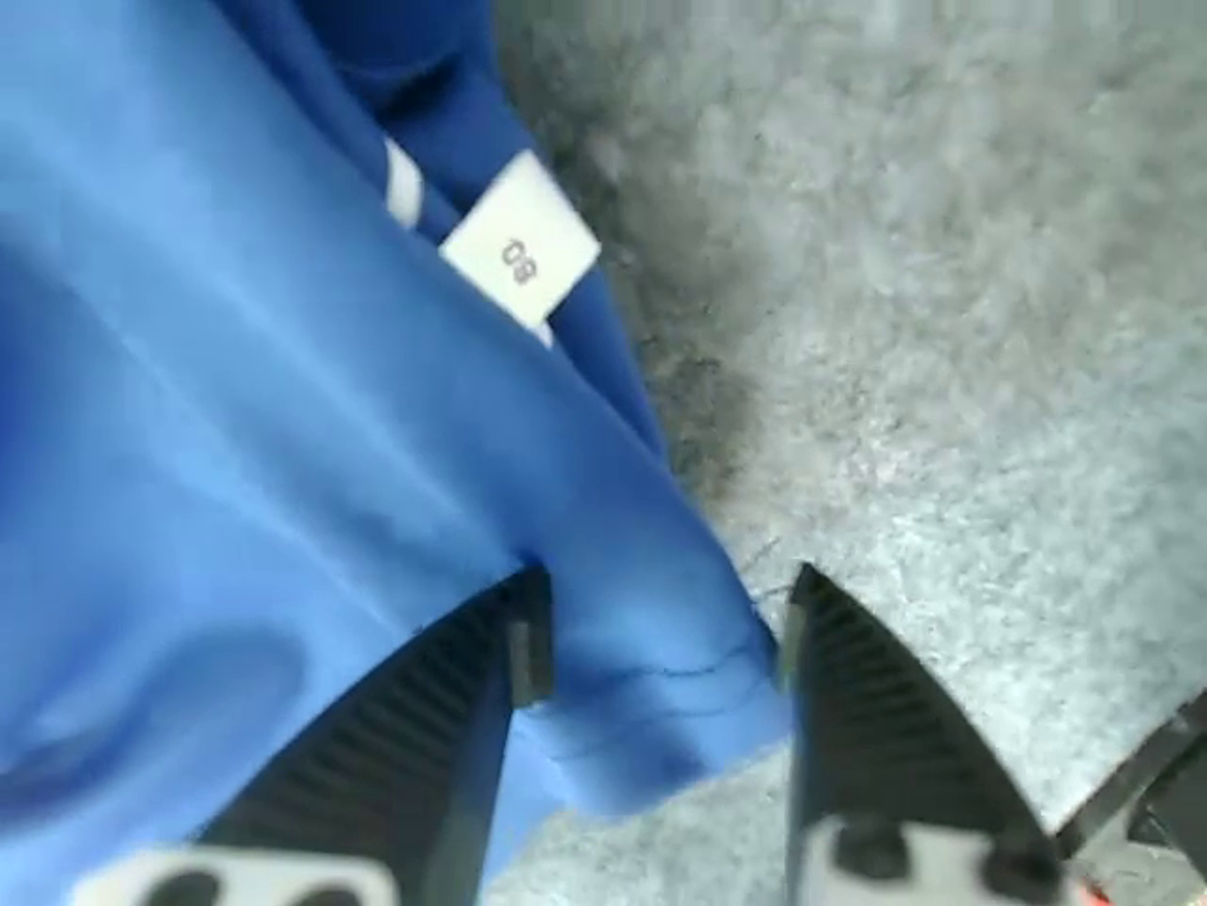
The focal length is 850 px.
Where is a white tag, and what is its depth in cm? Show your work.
Pixel: (521, 246)
Edges: (480, 200), (578, 280)
Span in the image = sqrt((578 - 480)^2 + (280 - 200)^2) = 127 px
Physical span: about 1.6 cm
Distance from the camera = focal length * physical span / span in the image = 850 * 1.6 / 127 = 10.7 cm
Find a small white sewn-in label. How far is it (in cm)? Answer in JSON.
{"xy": [404, 180], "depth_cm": 10.6}
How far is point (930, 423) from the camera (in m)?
0.136
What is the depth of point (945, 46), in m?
0.110
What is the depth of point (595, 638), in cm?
13.4
